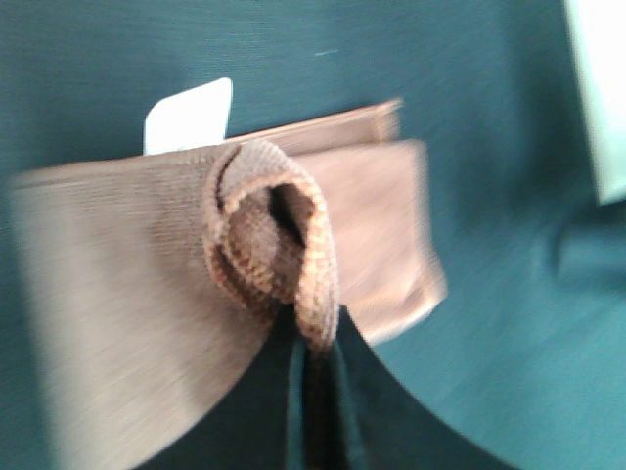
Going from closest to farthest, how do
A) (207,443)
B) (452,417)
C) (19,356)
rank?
1. (207,443)
2. (19,356)
3. (452,417)

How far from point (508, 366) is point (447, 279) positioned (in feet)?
0.278

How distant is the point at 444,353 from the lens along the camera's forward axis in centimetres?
30.9

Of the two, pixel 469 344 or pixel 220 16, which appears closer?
pixel 220 16

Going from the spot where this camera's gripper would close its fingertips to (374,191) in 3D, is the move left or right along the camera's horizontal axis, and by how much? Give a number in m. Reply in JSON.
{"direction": "right", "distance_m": 0.037}

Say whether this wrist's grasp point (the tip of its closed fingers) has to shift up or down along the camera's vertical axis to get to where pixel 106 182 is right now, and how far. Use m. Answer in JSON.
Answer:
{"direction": "up", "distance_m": 0.045}

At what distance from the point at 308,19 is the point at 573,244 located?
27.5 cm

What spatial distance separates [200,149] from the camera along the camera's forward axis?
0.227 meters

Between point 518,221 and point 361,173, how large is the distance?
148 millimetres

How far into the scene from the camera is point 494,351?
13.15 inches

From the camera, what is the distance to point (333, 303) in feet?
0.334

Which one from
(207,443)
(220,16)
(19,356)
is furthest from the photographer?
(220,16)

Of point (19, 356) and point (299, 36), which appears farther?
point (299, 36)

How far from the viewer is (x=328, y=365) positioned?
9.1 centimetres

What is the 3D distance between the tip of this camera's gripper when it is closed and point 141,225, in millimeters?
125

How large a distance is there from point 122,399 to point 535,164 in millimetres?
320

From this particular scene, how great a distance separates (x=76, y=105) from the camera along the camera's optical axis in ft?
0.687

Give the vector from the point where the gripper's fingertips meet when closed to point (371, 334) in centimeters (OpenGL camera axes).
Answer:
(3.5, -3.8, -15.9)

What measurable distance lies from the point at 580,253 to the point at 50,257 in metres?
0.376

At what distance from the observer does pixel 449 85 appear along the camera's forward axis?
1.068 ft

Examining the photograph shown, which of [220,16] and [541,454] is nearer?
[220,16]

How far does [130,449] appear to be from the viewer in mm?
206

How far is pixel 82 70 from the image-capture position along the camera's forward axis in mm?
212

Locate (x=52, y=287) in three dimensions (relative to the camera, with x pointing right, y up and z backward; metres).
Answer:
(-0.105, -0.030, -0.198)

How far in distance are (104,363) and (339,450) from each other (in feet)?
0.544

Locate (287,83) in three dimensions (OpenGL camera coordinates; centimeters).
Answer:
(-1.3, 7.1, -26.3)

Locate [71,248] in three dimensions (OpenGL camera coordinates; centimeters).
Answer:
(-10.0, -1.4, -20.3)
